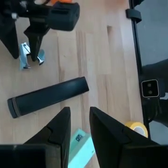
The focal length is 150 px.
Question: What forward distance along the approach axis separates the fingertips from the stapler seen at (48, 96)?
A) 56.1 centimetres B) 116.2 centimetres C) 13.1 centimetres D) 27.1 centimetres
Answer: C) 13.1 centimetres

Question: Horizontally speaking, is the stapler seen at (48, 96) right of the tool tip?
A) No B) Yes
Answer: A) No

